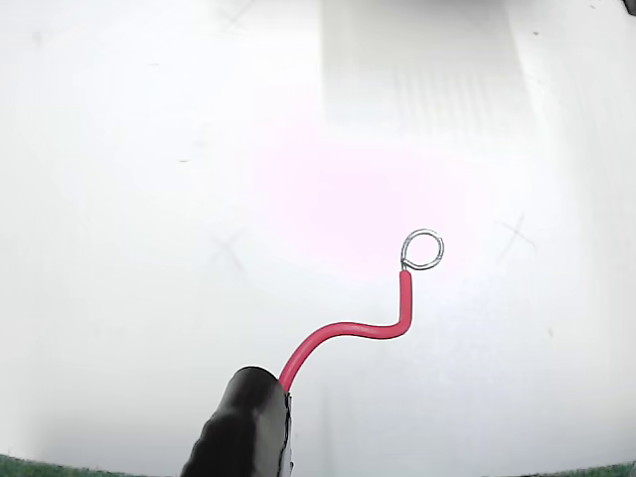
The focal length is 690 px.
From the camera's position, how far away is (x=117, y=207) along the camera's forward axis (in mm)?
258

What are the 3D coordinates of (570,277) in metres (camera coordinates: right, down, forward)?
(0.088, 0.014, 0.245)

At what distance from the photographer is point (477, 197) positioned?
25.9 centimetres

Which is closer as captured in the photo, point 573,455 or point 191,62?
point 573,455

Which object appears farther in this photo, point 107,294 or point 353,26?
point 353,26

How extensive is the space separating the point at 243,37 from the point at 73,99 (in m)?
0.08

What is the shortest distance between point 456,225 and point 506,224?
0.064 ft

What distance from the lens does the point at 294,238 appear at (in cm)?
25.2

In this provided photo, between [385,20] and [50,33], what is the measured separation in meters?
0.17

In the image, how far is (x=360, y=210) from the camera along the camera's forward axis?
257 millimetres

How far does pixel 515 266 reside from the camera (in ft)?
0.81

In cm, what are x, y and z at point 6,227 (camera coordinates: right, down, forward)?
(-13.7, -0.6, 25.4)

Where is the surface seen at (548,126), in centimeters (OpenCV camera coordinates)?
(8.9, -4.9, 27.4)

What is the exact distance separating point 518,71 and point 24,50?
0.24 m

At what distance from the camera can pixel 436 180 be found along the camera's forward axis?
262 millimetres

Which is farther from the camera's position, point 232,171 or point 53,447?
point 232,171

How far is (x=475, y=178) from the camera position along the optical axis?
263mm

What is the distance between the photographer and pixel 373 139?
0.886ft

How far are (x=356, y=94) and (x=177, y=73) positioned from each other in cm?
8.0

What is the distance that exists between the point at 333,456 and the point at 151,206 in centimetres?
11.8

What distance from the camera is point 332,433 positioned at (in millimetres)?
222
